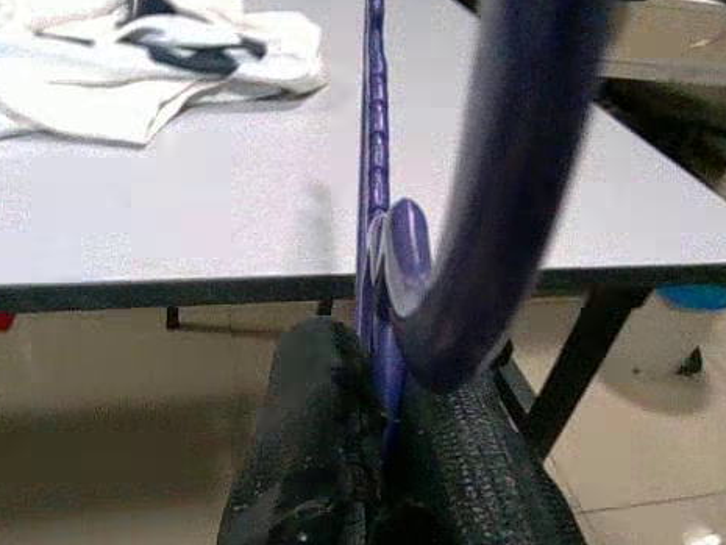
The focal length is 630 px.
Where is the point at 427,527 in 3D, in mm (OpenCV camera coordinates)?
(6, 24, 60)

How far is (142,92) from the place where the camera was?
0.401 metres

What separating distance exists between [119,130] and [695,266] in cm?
35.1

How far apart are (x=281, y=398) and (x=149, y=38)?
0.423m

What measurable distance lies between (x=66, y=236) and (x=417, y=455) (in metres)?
0.271

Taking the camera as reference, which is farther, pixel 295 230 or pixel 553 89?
pixel 295 230

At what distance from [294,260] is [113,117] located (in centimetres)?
15.7

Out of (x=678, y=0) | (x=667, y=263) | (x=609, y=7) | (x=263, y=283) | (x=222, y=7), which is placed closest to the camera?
(x=609, y=7)

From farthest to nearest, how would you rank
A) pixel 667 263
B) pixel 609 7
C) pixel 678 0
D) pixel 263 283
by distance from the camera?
pixel 678 0 → pixel 667 263 → pixel 263 283 → pixel 609 7

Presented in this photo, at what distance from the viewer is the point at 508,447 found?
2.49 inches

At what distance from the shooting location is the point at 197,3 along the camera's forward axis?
0.469 meters

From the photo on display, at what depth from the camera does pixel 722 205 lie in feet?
1.530

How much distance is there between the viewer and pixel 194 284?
0.289 metres

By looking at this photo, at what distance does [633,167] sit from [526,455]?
47.4 cm

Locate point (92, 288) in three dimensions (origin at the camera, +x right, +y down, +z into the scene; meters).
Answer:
(-0.119, 0.007, 0.274)

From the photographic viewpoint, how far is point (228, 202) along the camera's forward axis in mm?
342

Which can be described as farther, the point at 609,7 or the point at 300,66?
the point at 300,66

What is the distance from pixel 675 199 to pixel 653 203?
26 mm

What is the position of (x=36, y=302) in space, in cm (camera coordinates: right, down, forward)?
(-14.2, 1.3, 26.9)

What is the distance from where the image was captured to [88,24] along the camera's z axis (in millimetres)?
467

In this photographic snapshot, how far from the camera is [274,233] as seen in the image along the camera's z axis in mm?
326

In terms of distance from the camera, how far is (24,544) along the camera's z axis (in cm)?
86.6

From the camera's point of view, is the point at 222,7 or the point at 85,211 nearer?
the point at 85,211
